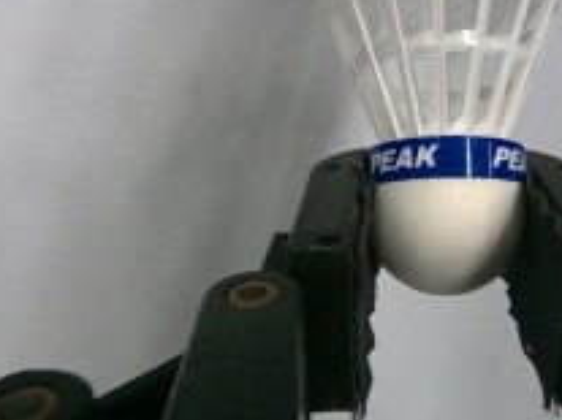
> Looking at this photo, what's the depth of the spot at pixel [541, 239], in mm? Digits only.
84
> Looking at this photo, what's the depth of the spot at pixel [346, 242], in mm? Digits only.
79
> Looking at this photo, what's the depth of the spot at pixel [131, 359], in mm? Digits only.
213
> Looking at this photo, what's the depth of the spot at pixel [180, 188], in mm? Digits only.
217
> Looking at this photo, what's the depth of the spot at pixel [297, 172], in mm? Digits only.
215
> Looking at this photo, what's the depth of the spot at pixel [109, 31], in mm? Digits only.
223
